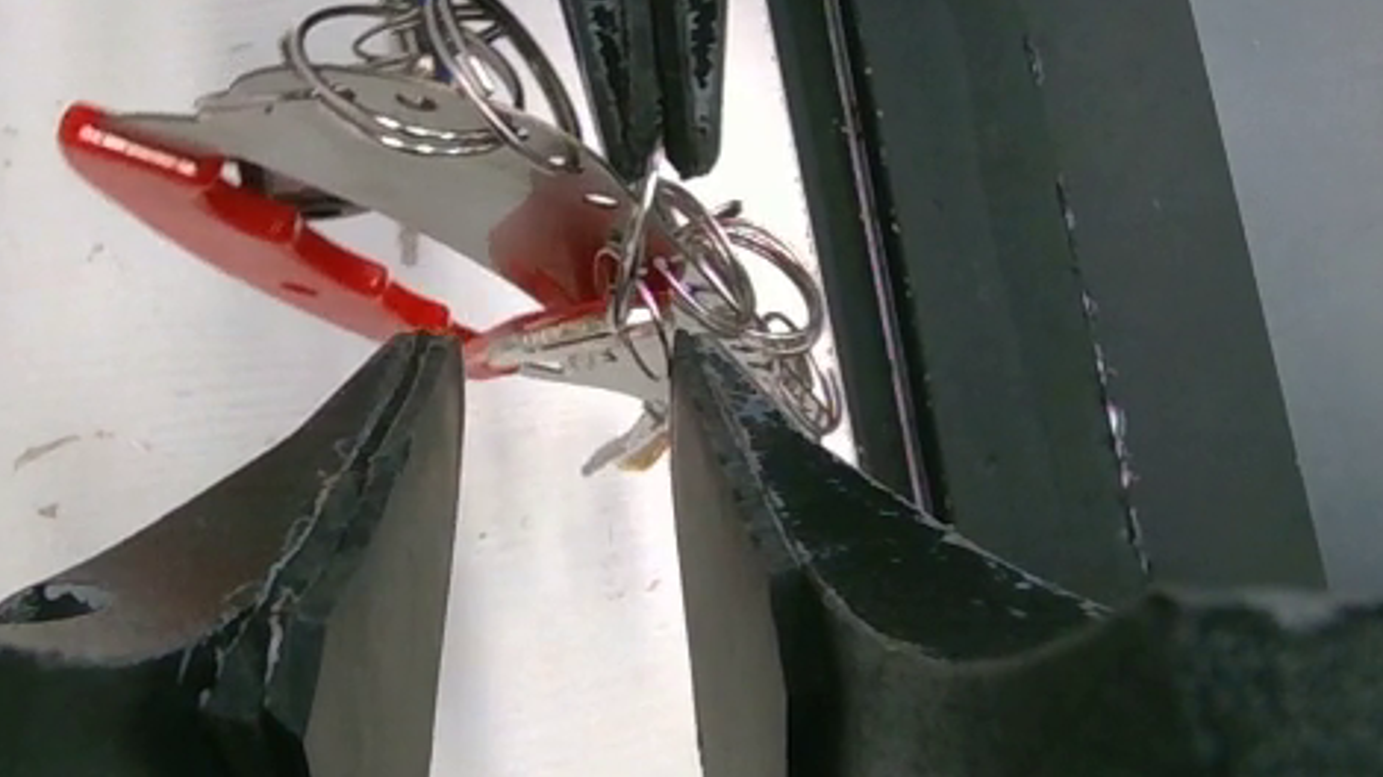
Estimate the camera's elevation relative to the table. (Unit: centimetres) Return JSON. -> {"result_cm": 37.4}
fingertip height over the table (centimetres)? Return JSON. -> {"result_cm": 22.7}
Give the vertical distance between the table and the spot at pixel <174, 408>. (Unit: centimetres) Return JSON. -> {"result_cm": 0.0}
